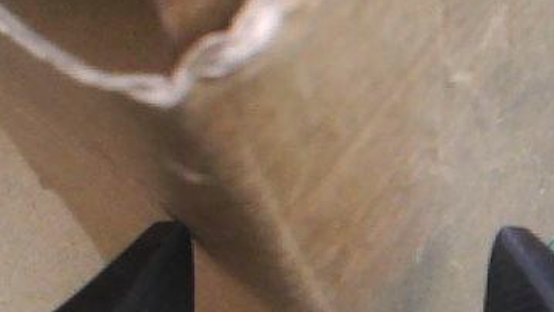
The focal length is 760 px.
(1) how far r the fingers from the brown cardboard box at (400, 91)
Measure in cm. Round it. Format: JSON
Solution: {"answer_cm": 4}
